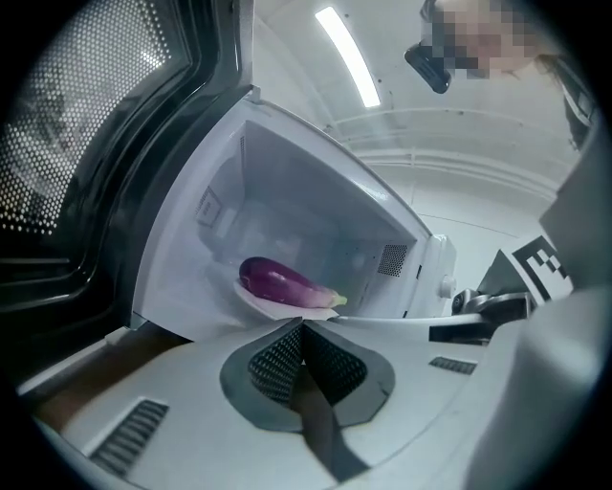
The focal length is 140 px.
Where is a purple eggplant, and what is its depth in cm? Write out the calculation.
Position in the image: (284, 281)
Edge pixels: (285, 304), (297, 273)
Apparent span = √((297 - 285)² + (304 - 273)²) = 33 px
Real span ≈ 3.8 cm
Distance = focal length × real span / apparent span = 140 × 3.8 / 33 = 16.1 cm
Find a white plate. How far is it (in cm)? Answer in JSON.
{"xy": [288, 309], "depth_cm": 15.1}
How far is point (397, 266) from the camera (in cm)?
21.4
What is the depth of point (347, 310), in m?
0.265
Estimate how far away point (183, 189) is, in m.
0.087
